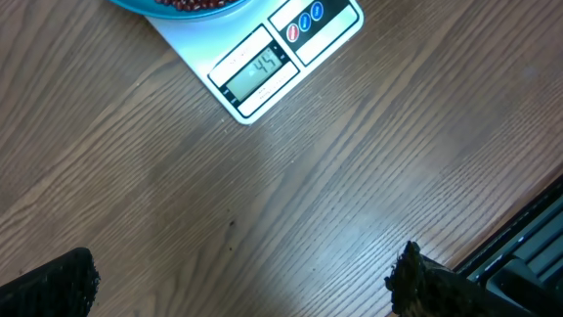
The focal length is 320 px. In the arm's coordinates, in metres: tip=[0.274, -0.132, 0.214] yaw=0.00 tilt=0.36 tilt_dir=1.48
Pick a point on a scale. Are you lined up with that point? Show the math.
Scale: at (251, 49)
Where the gripper would land: (242, 166)
Gap right in the image ≈ 0.007 m
Gap up in the image ≈ 0.108 m
Image right, in the arm's axes = (cos(yaw), sin(yaw)) = (cos(0.00), sin(0.00)) = (1.000, 0.000)
Image up, in the arm's axes = (-sin(yaw), cos(yaw)) = (0.000, 1.000)
Move = gap right * image right + gap up * image up = 0.007 * (1.000, 0.000) + 0.108 * (0.000, 1.000) = (0.007, 0.108) m
Goal = tip + move = (0.274, -0.132) + (0.007, 0.108) = (0.281, -0.024) m
Distance to move = sqrt(0.007^2 + 0.108^2) = 0.108 m
Lined up (within 0.02 m)? 0.108 >= 0.02, so no
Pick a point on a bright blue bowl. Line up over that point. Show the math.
Bright blue bowl: at (127, 0)
Where the gripper would land: (242, 166)
Gap right in the image ≈ -0.081 m
Gap up in the image ≈ 0.126 m
Image right, in the arm's axes = (cos(yaw), sin(yaw)) = (cos(0.00), sin(0.00)) = (1.000, 0.000)
Image up, in the arm's axes = (-sin(yaw), cos(yaw)) = (0.000, 1.000)
Move = gap right * image right + gap up * image up = -0.081 * (1.000, 0.000) + 0.126 * (0.000, 1.000) = (-0.081, 0.126) m
Goal = tip + move = (0.274, -0.132) + (-0.081, 0.126) = (0.193, -0.006) m
Distance to move = sqrt((-0.081)^2 + 0.126^2) = 0.150 m
Lined up already (within 0.02 m)? 0.150 >= 0.02, so no
